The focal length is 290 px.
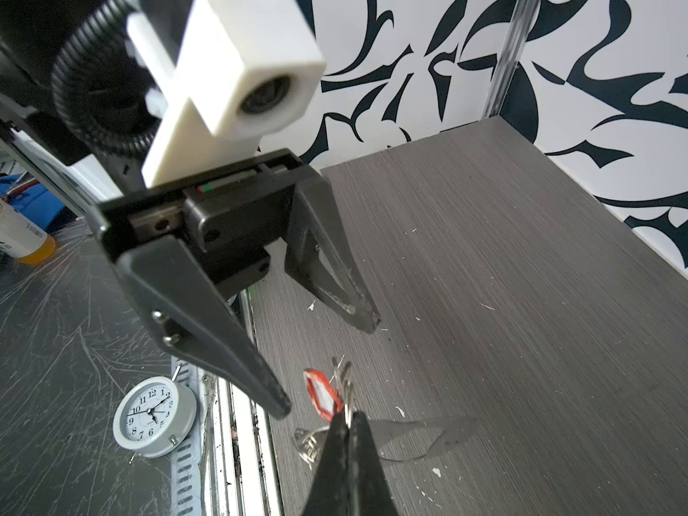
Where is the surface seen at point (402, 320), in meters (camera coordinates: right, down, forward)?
(0.095, 0.097, 0.470)

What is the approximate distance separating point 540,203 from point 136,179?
2.248 ft

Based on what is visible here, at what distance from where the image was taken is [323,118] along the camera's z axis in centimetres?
68.7

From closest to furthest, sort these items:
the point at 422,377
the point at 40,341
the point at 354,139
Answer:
the point at 422,377
the point at 40,341
the point at 354,139

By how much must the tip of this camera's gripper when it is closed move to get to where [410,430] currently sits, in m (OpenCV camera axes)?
(0.088, 0.166, 0.289)

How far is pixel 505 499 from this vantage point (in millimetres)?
337

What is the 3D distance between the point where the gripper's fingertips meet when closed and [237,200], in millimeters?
96

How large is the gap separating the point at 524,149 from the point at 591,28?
22.2cm

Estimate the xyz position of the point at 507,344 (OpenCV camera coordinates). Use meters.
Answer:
(0.251, 0.125, 0.437)

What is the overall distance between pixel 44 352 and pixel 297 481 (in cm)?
46.3

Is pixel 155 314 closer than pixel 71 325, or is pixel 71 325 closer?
pixel 155 314

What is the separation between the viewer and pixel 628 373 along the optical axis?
0.40m

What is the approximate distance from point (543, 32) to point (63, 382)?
109.4 centimetres

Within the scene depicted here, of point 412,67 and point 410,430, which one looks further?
point 412,67

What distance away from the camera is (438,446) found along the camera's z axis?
1.217 feet

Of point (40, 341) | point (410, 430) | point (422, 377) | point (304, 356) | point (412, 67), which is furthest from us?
point (412, 67)

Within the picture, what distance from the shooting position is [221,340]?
11.0 centimetres

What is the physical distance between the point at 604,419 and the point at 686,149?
1.419ft

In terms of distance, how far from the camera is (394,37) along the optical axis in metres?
0.61

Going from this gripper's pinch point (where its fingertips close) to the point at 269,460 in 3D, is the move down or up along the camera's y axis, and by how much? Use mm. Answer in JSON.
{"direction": "down", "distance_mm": 197}

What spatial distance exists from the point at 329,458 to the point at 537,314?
50.2 cm

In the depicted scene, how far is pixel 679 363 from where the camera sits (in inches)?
15.97

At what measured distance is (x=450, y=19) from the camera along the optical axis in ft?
2.03

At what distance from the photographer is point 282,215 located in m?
0.16

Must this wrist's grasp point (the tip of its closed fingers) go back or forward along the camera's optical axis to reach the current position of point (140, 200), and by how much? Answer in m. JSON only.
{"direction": "forward", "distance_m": 0.024}

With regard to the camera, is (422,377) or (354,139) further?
(354,139)

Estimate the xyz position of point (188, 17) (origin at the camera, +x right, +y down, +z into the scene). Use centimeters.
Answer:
(-3.7, -5.4, 7.0)
